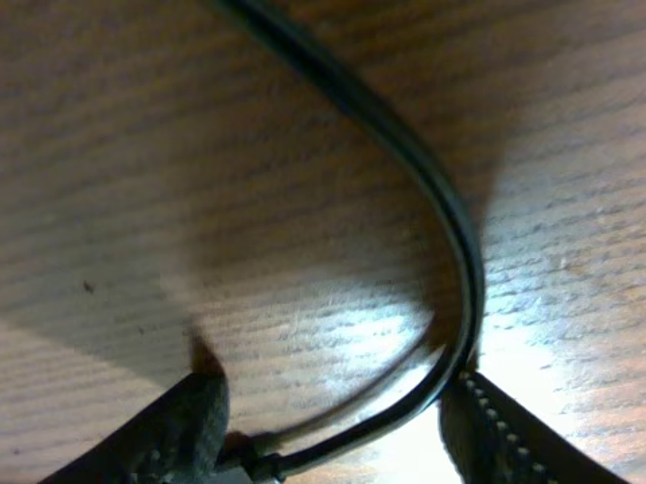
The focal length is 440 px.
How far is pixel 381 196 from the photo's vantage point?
0.069m

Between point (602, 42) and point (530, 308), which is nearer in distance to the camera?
point (602, 42)

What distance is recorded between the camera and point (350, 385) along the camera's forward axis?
0.309 ft

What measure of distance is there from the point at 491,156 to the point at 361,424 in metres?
0.067

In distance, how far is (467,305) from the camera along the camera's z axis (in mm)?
79

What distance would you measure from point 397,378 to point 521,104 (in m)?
0.059

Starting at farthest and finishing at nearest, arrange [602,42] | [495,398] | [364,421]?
[364,421], [495,398], [602,42]

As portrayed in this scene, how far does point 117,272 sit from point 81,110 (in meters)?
0.029

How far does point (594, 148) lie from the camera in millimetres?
65

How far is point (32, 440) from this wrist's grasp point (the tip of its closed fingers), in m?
0.074

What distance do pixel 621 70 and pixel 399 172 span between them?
0.033 m

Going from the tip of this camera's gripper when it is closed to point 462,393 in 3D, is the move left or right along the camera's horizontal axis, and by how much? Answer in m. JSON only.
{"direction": "right", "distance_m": 0.027}

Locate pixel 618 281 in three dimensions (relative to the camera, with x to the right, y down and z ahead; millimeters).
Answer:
(54, 7, 78)

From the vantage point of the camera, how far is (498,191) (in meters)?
0.069

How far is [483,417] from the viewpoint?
0.078 m

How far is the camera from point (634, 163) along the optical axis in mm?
66

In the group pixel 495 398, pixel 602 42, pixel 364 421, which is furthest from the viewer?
pixel 364 421

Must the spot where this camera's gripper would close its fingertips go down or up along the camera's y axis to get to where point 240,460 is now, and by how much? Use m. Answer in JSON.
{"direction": "down", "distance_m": 0.018}

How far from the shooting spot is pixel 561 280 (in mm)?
78

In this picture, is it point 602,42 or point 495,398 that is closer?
point 602,42

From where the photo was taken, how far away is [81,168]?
0.223 ft

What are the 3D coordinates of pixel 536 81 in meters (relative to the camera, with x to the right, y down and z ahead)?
(0.030, -0.022, 0.059)

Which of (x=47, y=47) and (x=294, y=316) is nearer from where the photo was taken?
(x=47, y=47)

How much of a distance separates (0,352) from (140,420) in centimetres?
4.1

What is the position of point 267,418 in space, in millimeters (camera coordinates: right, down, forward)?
(-13, 41, 101)

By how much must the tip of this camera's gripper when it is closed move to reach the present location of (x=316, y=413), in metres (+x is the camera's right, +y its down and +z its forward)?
(-0.003, 0.005, 0.004)

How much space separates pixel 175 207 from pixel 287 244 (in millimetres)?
19
